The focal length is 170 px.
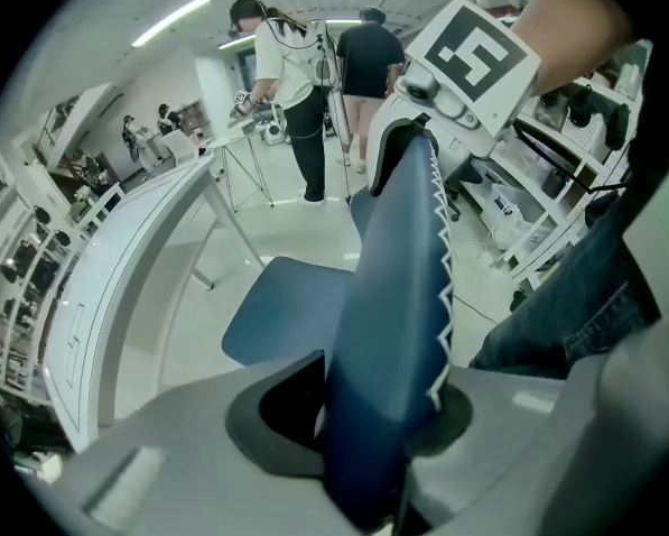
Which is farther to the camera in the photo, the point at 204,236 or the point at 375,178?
the point at 204,236

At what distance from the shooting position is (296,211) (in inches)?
55.76

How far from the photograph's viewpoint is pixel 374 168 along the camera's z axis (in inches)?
6.55

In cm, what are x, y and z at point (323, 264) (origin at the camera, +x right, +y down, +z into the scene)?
(-7.4, -2.6, 110.3)

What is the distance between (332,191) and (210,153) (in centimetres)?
183.9

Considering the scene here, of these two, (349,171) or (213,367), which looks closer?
(213,367)

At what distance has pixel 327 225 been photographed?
1.294 meters

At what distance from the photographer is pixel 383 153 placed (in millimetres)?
152

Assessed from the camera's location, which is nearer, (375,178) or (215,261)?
(375,178)

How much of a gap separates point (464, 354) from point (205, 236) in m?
1.324

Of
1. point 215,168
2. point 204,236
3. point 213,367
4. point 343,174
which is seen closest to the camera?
point 204,236

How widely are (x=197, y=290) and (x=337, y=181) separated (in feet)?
5.304

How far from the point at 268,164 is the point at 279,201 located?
102.9cm

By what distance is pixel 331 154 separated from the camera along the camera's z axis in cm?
210.0

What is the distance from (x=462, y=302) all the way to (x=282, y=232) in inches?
53.64

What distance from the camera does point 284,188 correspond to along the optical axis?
164.1cm

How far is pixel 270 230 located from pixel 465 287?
4.911 ft

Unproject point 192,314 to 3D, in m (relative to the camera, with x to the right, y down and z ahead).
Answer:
(-0.965, 0.315, 0.940)

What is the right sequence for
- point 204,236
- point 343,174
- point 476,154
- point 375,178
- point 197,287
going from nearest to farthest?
point 476,154
point 375,178
point 204,236
point 197,287
point 343,174

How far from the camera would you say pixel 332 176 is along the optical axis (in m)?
1.728

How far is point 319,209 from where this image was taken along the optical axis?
55.58 inches

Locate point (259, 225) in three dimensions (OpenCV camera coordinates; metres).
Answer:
(-0.636, -0.354, 1.346)

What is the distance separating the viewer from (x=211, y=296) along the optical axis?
1011 millimetres
